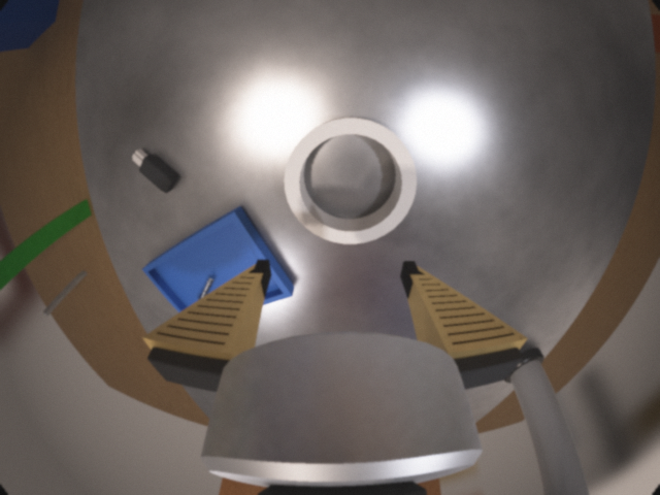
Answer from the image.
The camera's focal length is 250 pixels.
Taking 27 cm as the threshold, is the plug at x=155, y=171 beyond it from the camera?
A) No B) Yes
Answer:
A
is the spot at x=241, y=7 behind the tray at x=215, y=261 depth-wise
A) Yes B) No
Answer:
B
Tell me which of the spot at x=558, y=187 and the spot at x=303, y=5 sits nearer to the lens.
A) the spot at x=303, y=5 B) the spot at x=558, y=187
Answer:
A
Let me know the depth of the bolt at x=207, y=287.
A) 52.3 cm B) 25.5 cm
Answer:
B
hey which is further back, the spot at x=277, y=145 or the spot at x=534, y=299
A) the spot at x=277, y=145 B) the spot at x=534, y=299
Answer:
B
How far is the bolt at x=207, y=287 located from the tray at x=215, y=261?
A) 5.7 cm B) 2.0 cm C) 9.5 cm D) 3.4 cm
Answer:
D
